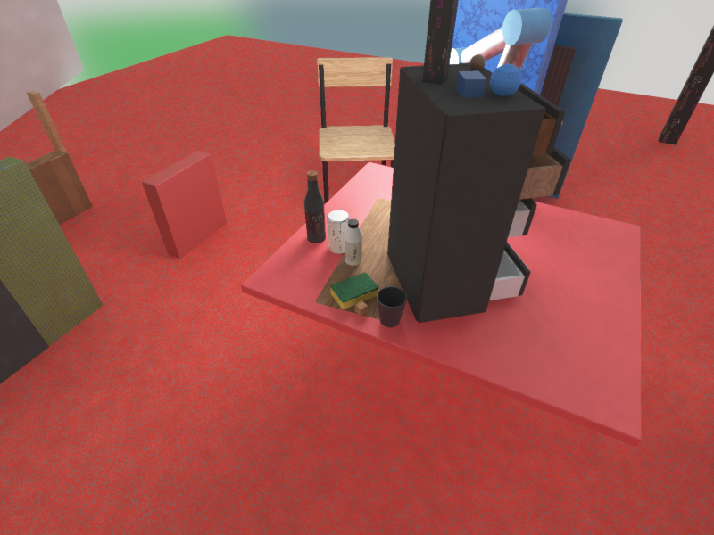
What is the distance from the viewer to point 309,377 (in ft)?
5.870

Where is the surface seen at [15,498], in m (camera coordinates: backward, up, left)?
(-1.421, -0.770, 1.136)

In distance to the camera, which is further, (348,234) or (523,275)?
(348,234)

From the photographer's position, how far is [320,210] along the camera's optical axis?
1.283 metres

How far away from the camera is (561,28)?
7.598 feet

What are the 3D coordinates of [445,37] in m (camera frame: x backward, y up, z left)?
(-0.820, 0.441, -0.170)

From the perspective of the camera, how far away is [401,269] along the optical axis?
3.875ft

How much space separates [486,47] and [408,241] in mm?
676

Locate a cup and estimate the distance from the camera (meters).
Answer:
(391, 300), 1.101 meters

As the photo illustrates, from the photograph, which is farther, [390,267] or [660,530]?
[660,530]

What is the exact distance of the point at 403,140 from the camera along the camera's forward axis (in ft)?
3.296

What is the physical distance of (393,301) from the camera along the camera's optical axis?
110.3 centimetres

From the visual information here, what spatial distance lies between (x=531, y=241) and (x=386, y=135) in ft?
4.612

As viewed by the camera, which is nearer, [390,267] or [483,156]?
[483,156]

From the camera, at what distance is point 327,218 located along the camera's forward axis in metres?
1.248

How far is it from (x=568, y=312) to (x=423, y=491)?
31.07 inches

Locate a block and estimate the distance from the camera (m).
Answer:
(470, 84), 0.805 m

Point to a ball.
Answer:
(505, 80)

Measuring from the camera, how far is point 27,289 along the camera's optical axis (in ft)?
5.713

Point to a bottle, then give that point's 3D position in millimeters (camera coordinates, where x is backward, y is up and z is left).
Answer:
(352, 242), at (-1217, 70, 11)

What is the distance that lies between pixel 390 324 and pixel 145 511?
3.484 ft
